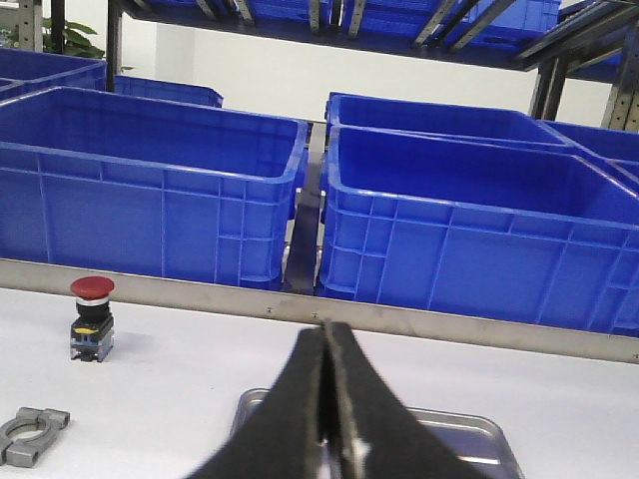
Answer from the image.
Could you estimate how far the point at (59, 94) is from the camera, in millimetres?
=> 805 mm
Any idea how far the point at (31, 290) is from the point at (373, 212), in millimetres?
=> 424 mm
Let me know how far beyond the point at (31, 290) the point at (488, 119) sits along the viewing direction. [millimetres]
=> 490 mm
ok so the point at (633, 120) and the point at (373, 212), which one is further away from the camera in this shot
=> the point at (633, 120)
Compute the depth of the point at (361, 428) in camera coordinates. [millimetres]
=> 73 mm
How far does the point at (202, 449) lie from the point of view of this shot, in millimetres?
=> 388 mm
